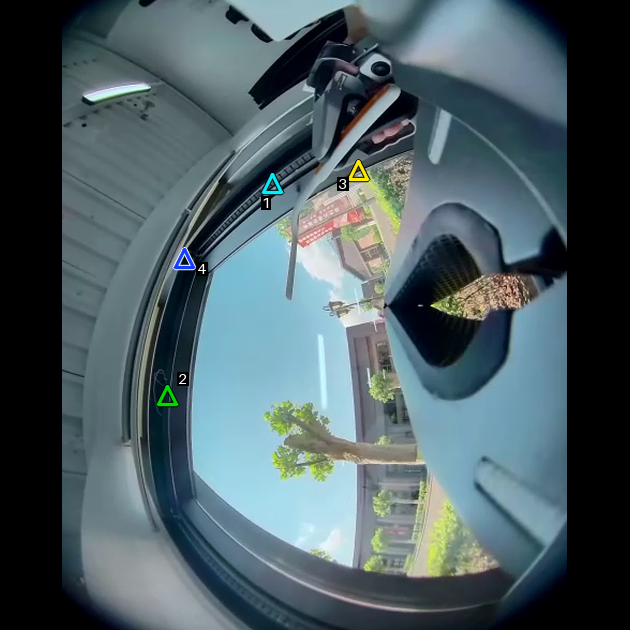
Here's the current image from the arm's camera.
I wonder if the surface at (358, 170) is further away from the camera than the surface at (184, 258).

No

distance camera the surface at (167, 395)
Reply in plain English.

The camera is 10.7 inches from the surface at (167, 395).

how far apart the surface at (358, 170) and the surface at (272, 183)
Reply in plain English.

Somewhere around 6.9 inches.

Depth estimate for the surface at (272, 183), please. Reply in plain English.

Estimated at 10.5 inches.

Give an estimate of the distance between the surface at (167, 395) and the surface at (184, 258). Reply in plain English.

I get 16.0 inches.

